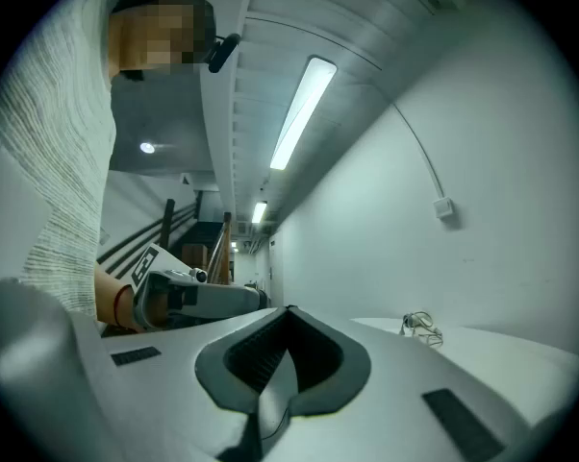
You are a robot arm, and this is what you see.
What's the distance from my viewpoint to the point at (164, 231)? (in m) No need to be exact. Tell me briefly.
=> The distance from the camera to the point at (164, 231) is 2.6 m.
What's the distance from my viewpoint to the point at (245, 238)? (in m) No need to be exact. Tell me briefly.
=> The distance from the camera to the point at (245, 238) is 4.5 m.
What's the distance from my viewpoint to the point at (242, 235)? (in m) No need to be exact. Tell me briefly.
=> The distance from the camera to the point at (242, 235) is 4.4 m.
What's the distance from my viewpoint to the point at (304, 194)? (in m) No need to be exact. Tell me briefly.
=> The distance from the camera to the point at (304, 194) is 2.3 m.
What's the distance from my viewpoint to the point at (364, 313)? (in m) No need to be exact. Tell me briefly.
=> The distance from the camera to the point at (364, 313) is 1.0 m.
